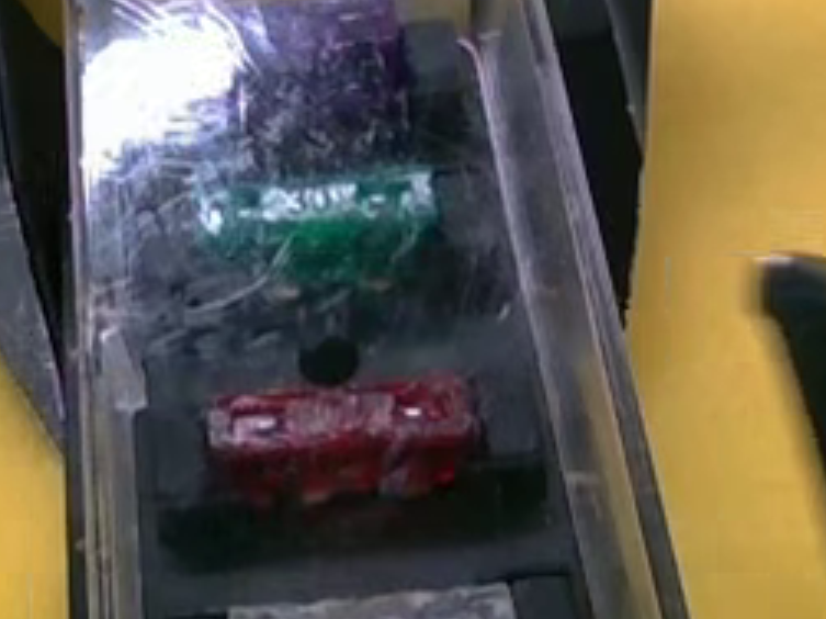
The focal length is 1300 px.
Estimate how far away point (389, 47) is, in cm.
13.2
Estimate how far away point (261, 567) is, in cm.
10.9
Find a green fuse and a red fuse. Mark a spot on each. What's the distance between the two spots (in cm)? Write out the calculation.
Green fuse: pixel (343, 228), depth ≈ 12.2 cm
Red fuse: pixel (393, 436), depth ≈ 11.0 cm
Difference across the image ≈ 1.8 cm
Depth difference = 12.2 - 11.0 = 1.2 cm
Straight-line distance = √(difference across the image² + depth difference²) = √(1.8² + 1.2²) = 2.2 cm
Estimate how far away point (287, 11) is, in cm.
13.6
